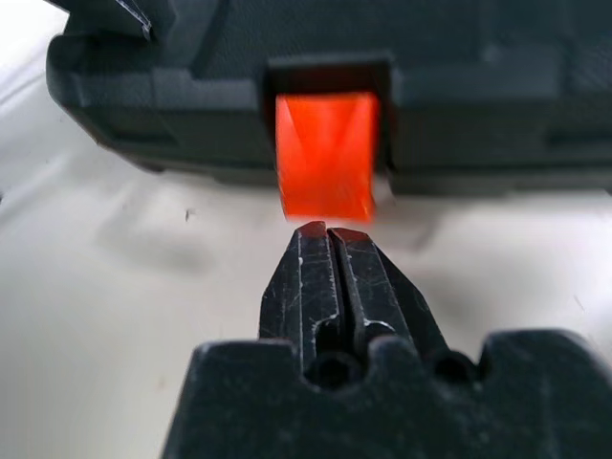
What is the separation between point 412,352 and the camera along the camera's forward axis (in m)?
0.061

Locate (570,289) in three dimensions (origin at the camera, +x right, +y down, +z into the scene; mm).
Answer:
(84, 20, 118)

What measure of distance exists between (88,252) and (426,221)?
0.152 meters

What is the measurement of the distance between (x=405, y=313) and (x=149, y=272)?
0.129 metres

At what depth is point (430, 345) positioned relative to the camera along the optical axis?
6.5 cm

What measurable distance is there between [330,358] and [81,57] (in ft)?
0.469

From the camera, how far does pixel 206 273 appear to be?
0.517ft

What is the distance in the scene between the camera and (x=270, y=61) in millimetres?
111

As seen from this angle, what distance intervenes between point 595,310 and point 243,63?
0.428 ft

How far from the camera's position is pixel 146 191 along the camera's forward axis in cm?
18.9

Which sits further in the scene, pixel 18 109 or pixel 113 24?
pixel 18 109

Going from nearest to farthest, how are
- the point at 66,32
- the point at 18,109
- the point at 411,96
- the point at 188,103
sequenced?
the point at 411,96
the point at 188,103
the point at 66,32
the point at 18,109

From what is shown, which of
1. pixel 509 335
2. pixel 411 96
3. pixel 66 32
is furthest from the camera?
pixel 66 32

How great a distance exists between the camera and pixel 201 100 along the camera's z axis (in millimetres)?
117

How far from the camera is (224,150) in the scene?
0.452ft

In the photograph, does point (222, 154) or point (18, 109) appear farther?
point (18, 109)

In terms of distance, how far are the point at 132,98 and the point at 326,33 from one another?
0.069 metres

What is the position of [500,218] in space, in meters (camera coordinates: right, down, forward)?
(0.069, -0.002, 0.132)

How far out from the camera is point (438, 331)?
0.225 feet

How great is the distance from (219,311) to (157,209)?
0.214 feet

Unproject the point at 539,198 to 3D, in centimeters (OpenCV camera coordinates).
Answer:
(8.3, -0.9, 13.2)

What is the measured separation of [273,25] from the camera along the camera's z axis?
117 millimetres

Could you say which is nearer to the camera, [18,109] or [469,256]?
[469,256]
